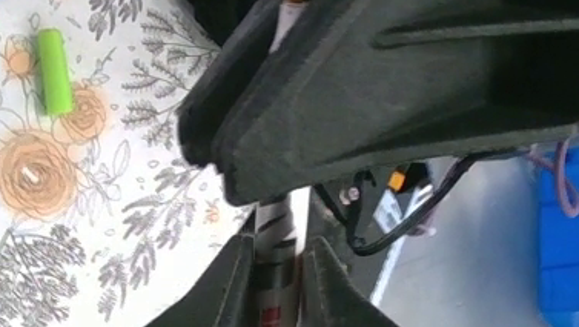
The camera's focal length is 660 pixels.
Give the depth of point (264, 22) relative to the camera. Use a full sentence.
Point (264, 22) is at a depth of 12 cm.
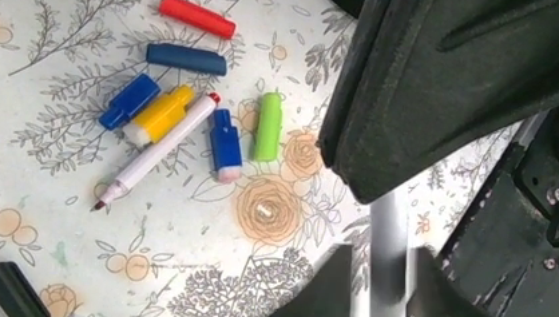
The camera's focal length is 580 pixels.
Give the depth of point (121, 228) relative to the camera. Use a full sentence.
Point (121, 228) is at a depth of 31 cm.
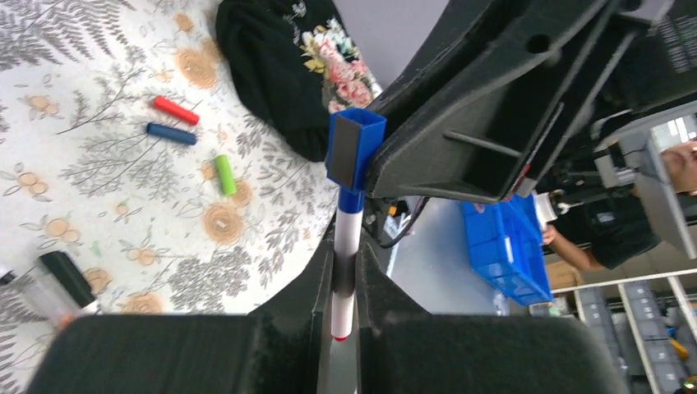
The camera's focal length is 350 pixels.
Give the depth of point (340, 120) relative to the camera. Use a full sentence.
Point (340, 120) is at a depth of 10 cm.
